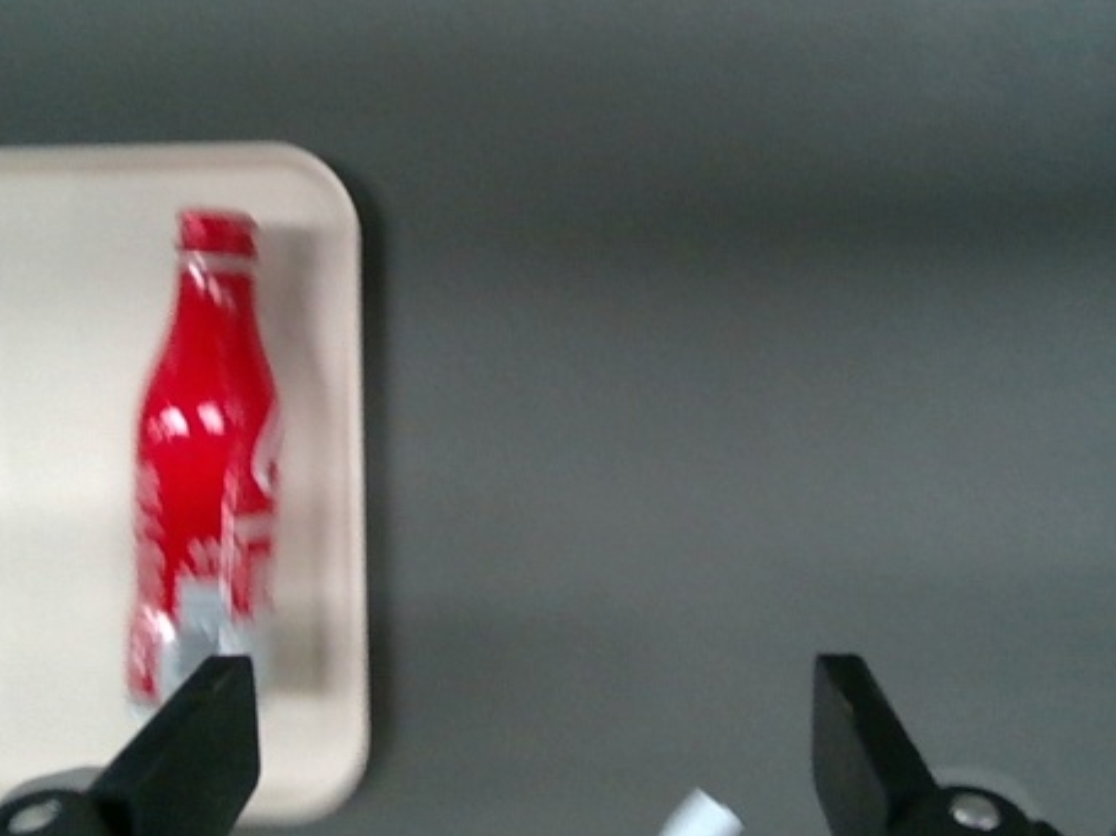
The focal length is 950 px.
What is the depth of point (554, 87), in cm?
38.7
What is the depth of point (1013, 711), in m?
0.378
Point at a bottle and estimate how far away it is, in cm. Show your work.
Location: (210, 421)
Opposite edges: (135, 456), (275, 462)
Span in the image = sqrt((275 - 135)^2 + (462 - 456)^2) = 140 px
True span ≈ 5.1 cm
Depth = focal length * true span / span in the image = 950 * 5.1 / 140 = 34.6 cm
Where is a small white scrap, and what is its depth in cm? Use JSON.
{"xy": [701, 832], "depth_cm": 38.1}
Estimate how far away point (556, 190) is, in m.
0.386
